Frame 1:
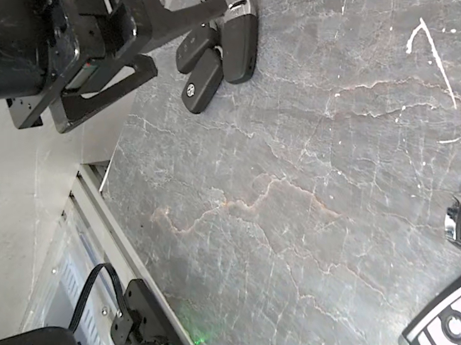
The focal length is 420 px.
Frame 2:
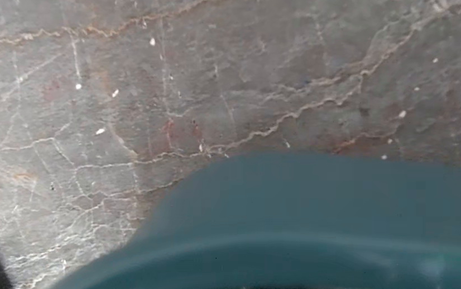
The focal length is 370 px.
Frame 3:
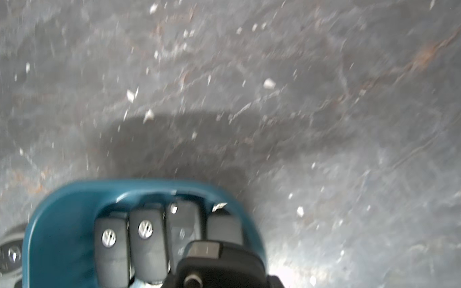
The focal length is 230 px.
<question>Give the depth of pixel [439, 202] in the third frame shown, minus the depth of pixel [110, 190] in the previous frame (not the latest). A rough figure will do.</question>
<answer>71 mm</answer>
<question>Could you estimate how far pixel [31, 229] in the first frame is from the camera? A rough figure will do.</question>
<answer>Approximately 702 mm</answer>
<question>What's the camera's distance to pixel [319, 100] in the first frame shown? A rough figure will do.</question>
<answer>Approximately 343 mm</answer>
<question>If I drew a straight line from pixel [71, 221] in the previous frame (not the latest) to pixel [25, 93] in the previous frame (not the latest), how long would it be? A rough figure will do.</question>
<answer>Approximately 39 mm</answer>
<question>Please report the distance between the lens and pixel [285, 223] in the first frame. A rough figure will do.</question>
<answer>Approximately 360 mm</answer>
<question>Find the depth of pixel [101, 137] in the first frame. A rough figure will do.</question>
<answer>Approximately 677 mm</answer>
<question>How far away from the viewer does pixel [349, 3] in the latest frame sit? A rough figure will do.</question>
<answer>Approximately 191 mm</answer>
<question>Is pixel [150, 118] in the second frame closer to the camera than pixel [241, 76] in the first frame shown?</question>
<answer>Yes</answer>
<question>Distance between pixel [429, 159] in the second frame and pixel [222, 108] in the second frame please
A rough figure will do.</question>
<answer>Approximately 57 mm</answer>
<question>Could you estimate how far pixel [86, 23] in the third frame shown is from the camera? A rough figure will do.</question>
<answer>Approximately 216 mm</answer>
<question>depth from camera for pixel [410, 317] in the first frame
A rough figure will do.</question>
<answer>Approximately 266 mm</answer>
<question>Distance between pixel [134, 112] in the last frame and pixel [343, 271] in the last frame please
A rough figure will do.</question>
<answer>Approximately 226 mm</answer>
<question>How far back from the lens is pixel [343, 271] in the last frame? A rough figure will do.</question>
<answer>Approximately 189 mm</answer>
